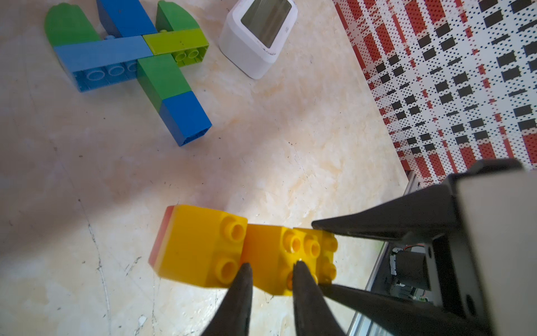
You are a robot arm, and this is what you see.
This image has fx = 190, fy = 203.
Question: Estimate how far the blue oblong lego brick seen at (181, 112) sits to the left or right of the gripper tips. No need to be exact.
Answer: left by 88 millimetres

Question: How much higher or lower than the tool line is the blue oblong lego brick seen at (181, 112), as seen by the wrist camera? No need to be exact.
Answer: up by 48 millimetres

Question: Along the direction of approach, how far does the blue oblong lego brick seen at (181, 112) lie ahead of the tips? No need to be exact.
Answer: approximately 125 millimetres

